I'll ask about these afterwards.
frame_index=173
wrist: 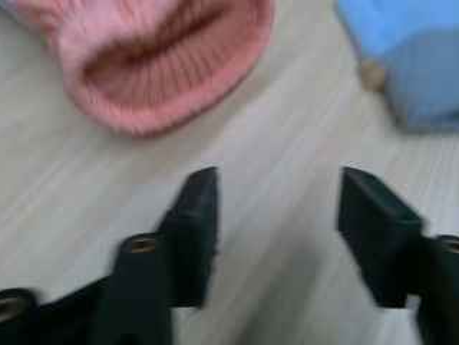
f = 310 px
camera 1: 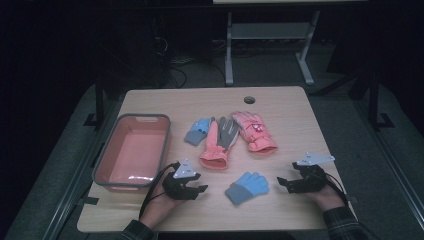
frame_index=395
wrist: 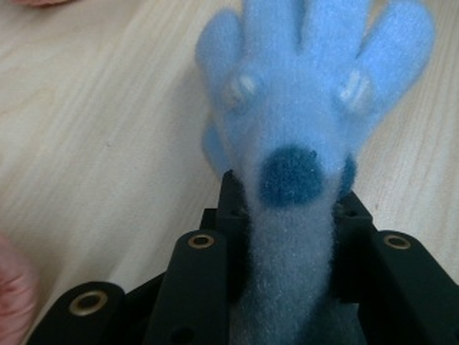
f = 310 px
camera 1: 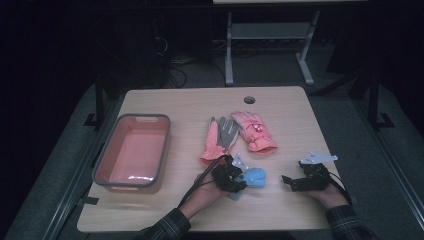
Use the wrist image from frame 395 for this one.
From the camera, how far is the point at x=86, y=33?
approx. 14.1 centimeters
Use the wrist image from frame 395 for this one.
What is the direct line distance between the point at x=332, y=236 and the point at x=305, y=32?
approx. 5.6 centimeters
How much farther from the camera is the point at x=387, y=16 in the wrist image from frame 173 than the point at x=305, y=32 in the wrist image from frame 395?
8.5 centimeters
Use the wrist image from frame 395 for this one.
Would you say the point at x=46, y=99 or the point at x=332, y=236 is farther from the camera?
the point at x=46, y=99
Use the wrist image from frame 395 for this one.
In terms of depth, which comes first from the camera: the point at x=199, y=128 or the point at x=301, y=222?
the point at x=301, y=222
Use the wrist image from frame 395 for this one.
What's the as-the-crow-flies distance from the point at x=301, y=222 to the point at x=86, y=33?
approx. 12.7 centimeters
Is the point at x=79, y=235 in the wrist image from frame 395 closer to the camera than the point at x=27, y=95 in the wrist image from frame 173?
yes
